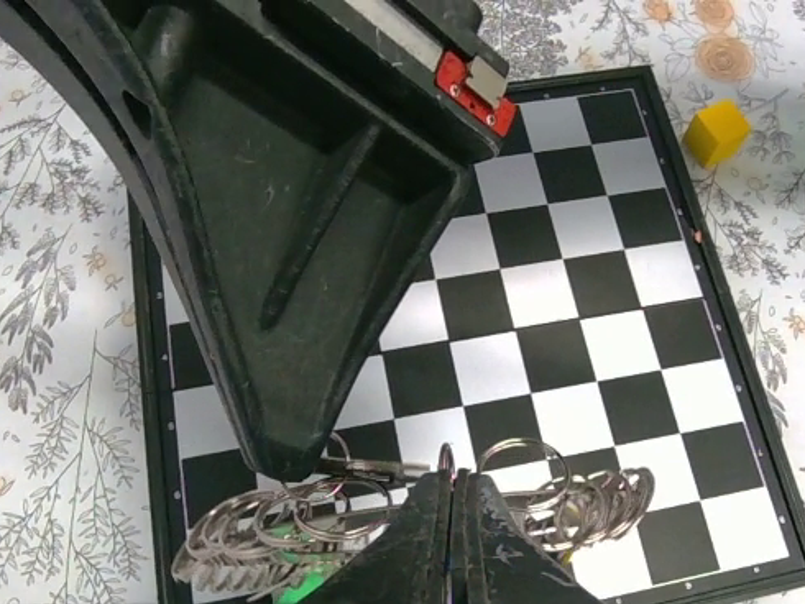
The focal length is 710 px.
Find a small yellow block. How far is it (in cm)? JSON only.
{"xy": [717, 132], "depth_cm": 41.8}
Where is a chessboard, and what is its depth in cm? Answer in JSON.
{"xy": [562, 340], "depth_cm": 37.5}
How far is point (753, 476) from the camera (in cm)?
35.9
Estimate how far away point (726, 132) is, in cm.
41.8
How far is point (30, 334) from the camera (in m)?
0.38
